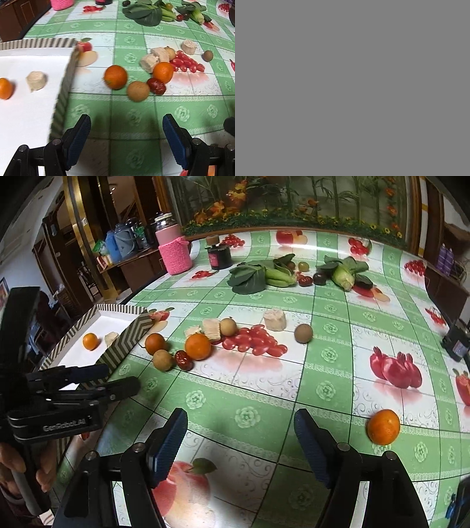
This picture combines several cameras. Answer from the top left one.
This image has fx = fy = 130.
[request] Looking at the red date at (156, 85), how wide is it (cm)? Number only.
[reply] 1.8
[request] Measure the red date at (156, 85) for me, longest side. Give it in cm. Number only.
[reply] 2.8
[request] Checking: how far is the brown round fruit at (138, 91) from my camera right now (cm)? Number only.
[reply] 15.0
